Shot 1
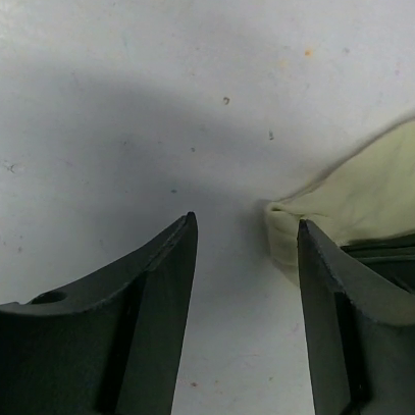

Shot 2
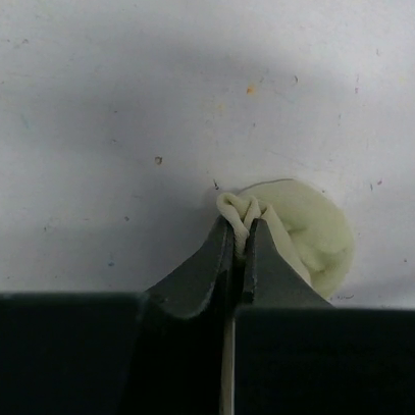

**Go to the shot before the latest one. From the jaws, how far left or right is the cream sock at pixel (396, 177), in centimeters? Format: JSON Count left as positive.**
{"left_cm": -7.6}

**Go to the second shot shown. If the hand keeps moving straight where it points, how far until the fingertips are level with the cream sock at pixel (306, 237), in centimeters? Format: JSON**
{"result_cm": 1.0}

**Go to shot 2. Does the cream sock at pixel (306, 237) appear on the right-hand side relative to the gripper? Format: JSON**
{"result": true}

